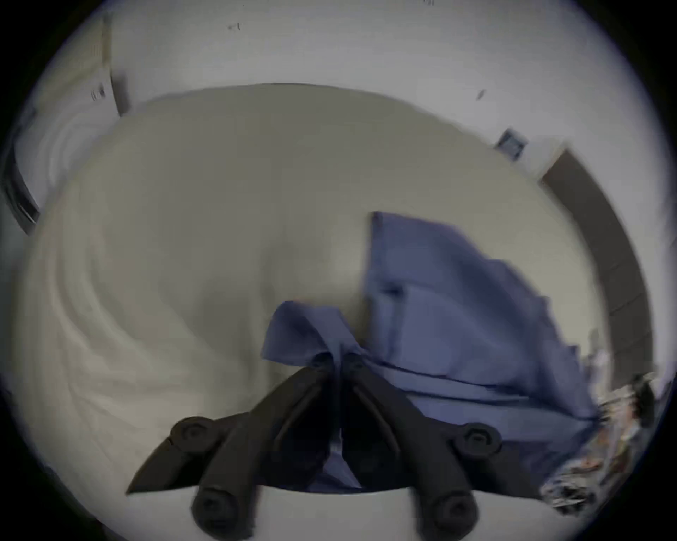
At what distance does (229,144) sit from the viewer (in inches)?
8.77

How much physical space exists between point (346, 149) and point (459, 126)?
2.616 ft

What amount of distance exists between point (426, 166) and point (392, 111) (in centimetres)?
33.8

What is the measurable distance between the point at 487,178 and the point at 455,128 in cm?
50.6

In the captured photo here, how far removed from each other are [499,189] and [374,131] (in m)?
0.344

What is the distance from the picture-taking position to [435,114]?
23.98 inches

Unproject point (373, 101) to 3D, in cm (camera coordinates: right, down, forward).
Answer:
(11.5, -56.3, 49.9)

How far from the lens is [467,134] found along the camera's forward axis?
2.130 ft

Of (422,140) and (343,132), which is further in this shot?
(422,140)

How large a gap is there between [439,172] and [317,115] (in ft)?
0.852

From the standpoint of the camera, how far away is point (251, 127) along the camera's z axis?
10.09 inches

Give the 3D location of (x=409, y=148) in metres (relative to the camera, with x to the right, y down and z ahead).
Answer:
(0.133, -0.235, 0.320)

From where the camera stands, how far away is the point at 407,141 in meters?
0.335

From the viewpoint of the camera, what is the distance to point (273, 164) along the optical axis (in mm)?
215

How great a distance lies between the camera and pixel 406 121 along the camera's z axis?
1.415 ft

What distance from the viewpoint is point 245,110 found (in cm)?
29.9

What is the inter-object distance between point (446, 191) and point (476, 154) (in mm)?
417

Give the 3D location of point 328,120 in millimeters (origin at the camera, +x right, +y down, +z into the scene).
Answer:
(-21, -290, 313)

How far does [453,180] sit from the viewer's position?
0.985 ft
